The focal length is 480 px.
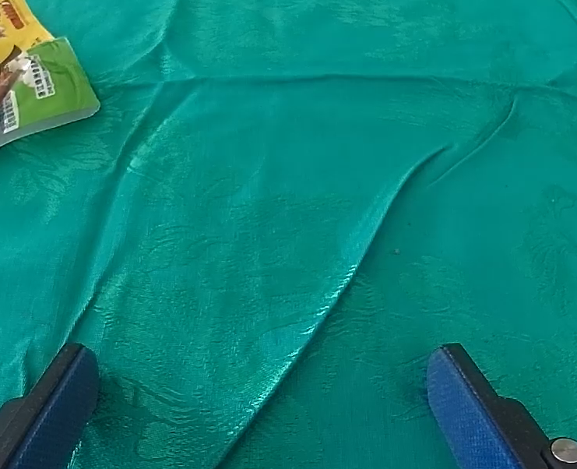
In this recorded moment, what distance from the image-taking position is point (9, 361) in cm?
11.4

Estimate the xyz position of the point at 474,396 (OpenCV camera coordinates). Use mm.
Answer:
(38, 33, 90)

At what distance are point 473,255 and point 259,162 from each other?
7.6 centimetres

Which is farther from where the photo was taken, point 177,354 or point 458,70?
point 458,70

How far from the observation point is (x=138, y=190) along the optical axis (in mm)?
152

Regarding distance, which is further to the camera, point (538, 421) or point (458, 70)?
point (458, 70)

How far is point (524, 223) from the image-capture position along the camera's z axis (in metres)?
0.149

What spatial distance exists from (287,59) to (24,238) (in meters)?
0.129

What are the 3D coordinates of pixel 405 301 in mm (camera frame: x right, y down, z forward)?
(33, 19, 131)

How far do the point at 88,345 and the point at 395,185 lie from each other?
107 millimetres

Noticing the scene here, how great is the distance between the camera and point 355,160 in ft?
0.531

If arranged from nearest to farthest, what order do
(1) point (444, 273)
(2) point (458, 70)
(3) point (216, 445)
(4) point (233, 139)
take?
(3) point (216, 445) < (1) point (444, 273) < (4) point (233, 139) < (2) point (458, 70)

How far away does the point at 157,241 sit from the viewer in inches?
5.50

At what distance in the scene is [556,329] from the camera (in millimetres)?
126

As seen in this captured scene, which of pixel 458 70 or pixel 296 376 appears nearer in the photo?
pixel 296 376

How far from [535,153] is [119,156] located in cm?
15.7

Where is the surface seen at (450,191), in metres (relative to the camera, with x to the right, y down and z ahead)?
(0.055, -0.014, 0.156)

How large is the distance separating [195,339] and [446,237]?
0.267ft

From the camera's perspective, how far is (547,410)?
0.112 meters

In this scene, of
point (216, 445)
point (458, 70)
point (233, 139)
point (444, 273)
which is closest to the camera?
point (216, 445)

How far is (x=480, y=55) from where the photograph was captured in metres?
0.208

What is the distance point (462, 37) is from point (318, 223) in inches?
5.67

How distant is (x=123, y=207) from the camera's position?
147 millimetres
